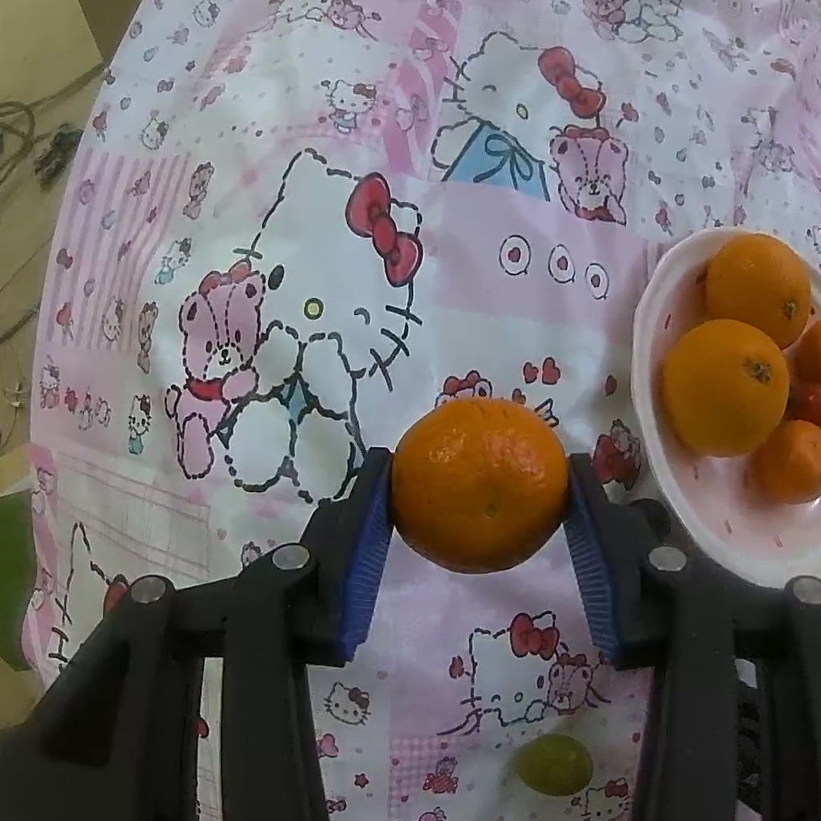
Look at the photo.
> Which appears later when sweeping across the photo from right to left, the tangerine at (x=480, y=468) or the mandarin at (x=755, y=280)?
the tangerine
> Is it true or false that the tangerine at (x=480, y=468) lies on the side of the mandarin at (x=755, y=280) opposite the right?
true
